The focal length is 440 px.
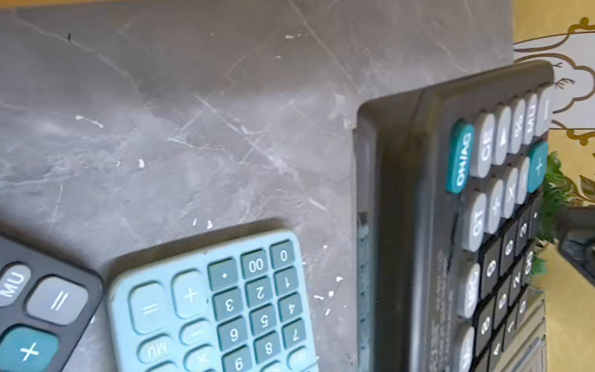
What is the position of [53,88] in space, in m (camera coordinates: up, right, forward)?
(0.044, -0.111, 0.235)

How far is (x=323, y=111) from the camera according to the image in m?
0.341

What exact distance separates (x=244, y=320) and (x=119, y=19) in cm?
17.2

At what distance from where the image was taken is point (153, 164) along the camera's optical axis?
0.871ft

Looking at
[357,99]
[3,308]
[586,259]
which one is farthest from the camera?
[357,99]

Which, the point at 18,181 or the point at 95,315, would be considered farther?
the point at 95,315

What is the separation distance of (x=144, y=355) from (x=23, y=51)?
0.148 m

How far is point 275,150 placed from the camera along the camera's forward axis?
12.40 inches

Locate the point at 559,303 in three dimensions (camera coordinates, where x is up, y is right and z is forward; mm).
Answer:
(-181, 430, 650)

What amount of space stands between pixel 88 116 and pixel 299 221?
149mm

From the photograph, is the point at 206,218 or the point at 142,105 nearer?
the point at 142,105

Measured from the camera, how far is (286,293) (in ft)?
1.003

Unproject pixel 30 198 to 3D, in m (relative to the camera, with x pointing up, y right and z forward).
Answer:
(-0.005, -0.119, 0.232)

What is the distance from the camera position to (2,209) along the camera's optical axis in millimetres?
227

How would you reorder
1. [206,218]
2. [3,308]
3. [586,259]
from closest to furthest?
[586,259] → [3,308] → [206,218]

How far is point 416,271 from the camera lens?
0.216 ft

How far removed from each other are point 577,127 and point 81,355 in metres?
0.627

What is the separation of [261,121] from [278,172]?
1.38 inches

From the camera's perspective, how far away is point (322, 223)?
0.346 meters

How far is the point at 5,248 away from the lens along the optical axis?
213mm

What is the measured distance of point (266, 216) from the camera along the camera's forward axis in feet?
1.029

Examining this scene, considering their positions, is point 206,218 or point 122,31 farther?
point 206,218

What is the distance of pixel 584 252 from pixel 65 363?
255mm
